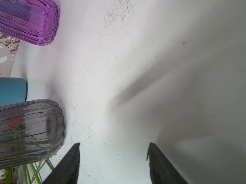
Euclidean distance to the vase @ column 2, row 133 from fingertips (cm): 18
